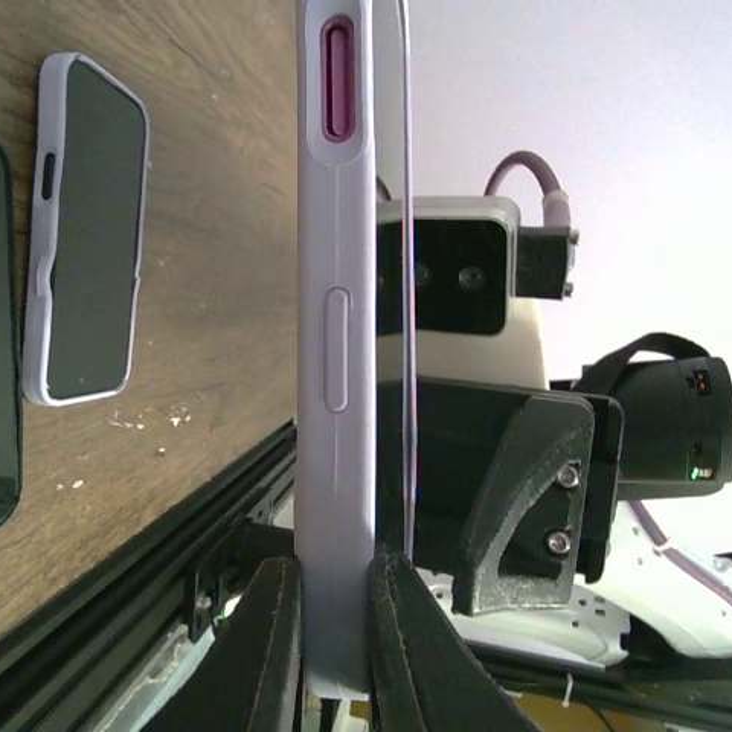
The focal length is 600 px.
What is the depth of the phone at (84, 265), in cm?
27.1
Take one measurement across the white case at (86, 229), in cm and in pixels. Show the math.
Real size ≈ 15.3 cm
Endpoints: (76, 403), (96, 65)
Size in the image = √((96 - 76)² + (403 - 65)²) = 339 px
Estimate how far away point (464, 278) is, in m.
0.199
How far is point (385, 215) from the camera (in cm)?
17.8
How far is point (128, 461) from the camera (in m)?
0.359
